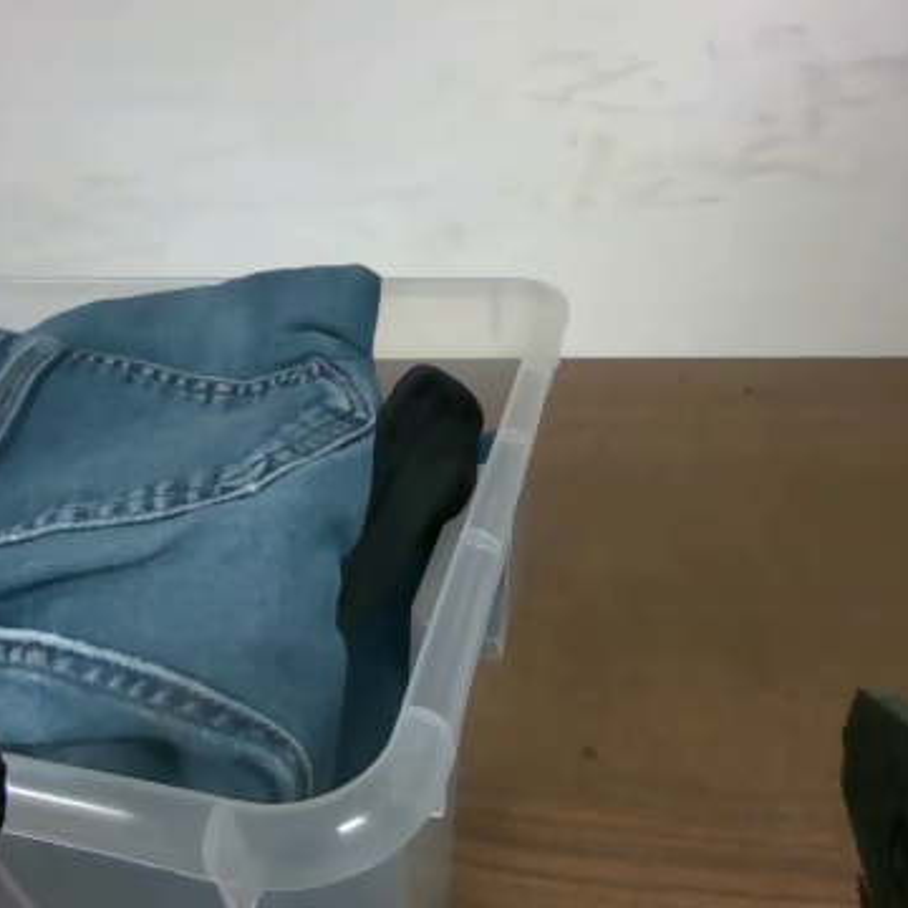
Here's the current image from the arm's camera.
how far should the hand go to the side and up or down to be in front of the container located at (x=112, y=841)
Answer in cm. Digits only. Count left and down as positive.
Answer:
[+4.5, +4.3]
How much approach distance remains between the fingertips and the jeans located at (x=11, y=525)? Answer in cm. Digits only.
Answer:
13.1
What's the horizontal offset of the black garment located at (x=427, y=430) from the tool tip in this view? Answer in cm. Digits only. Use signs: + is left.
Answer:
-1.2
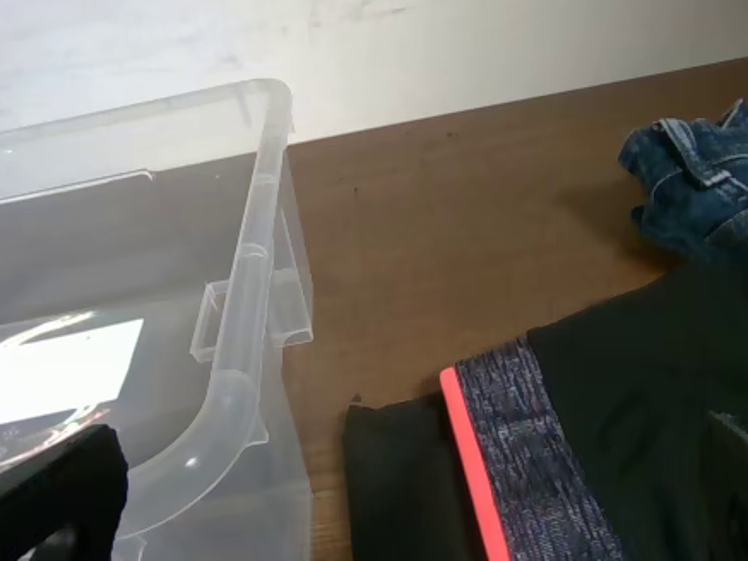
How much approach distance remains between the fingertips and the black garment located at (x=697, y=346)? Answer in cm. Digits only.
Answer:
12.7
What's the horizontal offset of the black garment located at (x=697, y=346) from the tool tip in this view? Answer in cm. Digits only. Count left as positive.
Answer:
-13.2
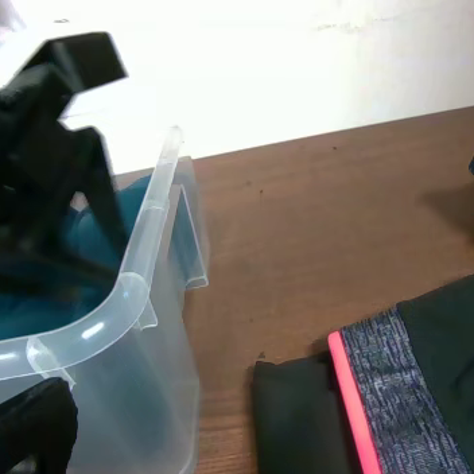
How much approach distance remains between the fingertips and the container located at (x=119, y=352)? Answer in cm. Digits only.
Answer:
6.5
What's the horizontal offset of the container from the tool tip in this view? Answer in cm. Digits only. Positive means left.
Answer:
+6.4
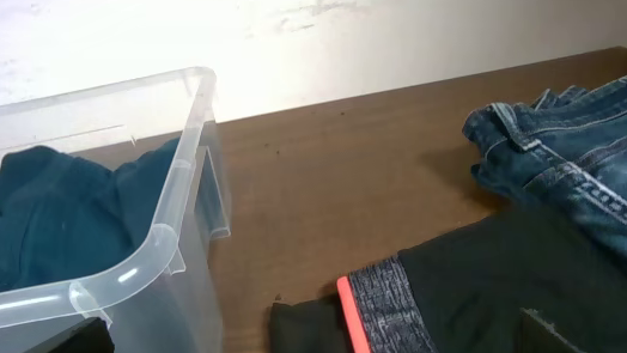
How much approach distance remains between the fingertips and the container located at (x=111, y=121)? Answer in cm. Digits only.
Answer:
29.6
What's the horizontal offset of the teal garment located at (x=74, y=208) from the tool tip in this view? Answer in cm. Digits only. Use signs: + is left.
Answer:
+17.2
